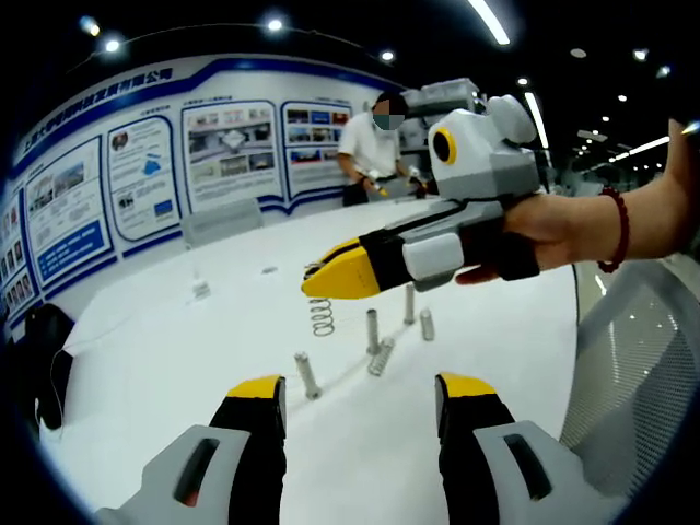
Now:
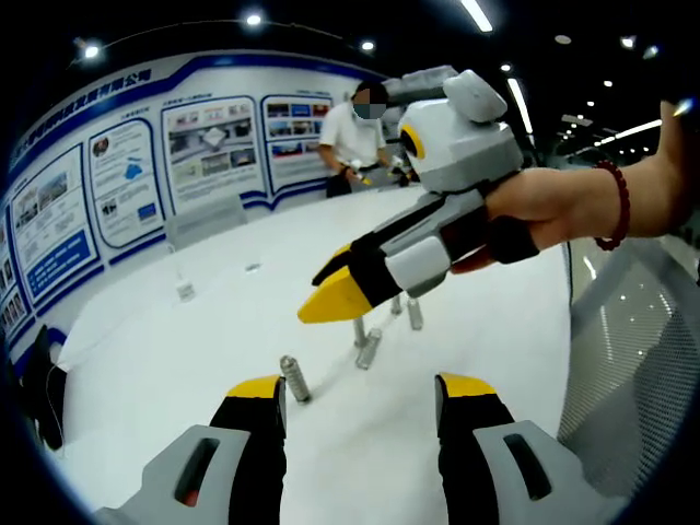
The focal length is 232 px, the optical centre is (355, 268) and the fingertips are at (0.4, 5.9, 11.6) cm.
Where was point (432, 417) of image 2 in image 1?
[433, 417]
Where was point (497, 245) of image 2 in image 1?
[504, 261]
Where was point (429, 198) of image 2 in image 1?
[448, 205]
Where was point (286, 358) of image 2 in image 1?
[299, 352]
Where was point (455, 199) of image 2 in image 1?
[477, 205]
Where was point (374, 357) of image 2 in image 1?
[386, 364]
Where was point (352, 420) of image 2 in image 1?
[361, 422]
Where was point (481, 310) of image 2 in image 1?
[491, 322]
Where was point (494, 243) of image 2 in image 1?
[502, 258]
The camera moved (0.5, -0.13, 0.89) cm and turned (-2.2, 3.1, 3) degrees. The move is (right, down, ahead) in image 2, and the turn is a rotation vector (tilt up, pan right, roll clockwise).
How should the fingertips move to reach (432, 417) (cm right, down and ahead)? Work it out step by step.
Same point in image 1: (433, 417)
Lens distortion: too large to triangulate
Estimated depth ≈ 16.3 cm
Right of the camera ≈ 6.6 cm
Down from the camera ≈ 12.9 cm
From the fingertips = (right, down, depth) - fingertips = (6.6, 12.9, 16.3) - (0.4, 5.9, 11.6) = (6.2, 7.0, 4.7) cm
Between the fingers? no
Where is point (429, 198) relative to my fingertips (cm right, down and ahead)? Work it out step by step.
Same point in image 1: (448, 205)
Lens distortion: small
Without the rotation = (448, 205) rotated by (2.2, -3.1, -3) degrees = (431, 192)
Shift in y = 192 - 198 = -6 px, too small to triangulate
Estimated depth ≈ 17.3 cm
Right of the camera ≈ 5.9 cm
Down from the camera ≈ -5.6 cm
From the fingertips = (right, down, depth) - fingertips = (5.9, -5.6, 17.3) - (0.4, 5.9, 11.6) = (5.5, -11.5, 5.7) cm
Between the fingers? no
